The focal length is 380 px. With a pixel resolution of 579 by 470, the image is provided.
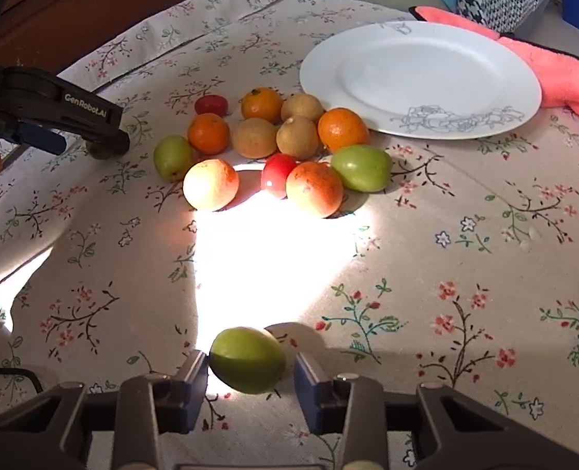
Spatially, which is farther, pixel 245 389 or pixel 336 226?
pixel 336 226

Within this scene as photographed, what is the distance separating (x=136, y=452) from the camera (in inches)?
2.22

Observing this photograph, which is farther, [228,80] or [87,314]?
[228,80]

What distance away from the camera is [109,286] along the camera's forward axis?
210mm

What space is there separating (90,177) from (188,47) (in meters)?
0.226

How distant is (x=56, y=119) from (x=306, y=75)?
0.200m

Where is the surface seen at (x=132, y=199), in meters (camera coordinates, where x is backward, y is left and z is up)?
(-0.254, 0.109, 0.026)

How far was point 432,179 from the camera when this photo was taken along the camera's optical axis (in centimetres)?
22.6

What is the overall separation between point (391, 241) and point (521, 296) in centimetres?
7.9

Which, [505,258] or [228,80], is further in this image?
[228,80]

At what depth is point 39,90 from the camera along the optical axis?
176 mm

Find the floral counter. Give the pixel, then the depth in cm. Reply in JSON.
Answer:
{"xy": [488, 253], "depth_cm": 19.4}

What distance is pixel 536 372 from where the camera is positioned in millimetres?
151

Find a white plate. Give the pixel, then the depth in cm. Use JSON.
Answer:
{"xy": [420, 77], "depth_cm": 29.6}

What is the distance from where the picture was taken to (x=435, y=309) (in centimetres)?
17.9

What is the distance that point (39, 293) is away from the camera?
21.4cm

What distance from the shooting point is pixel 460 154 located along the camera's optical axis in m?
0.241

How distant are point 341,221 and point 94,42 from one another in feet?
1.255

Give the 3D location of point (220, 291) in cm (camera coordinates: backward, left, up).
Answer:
(-19.9, 3.6, -3.0)
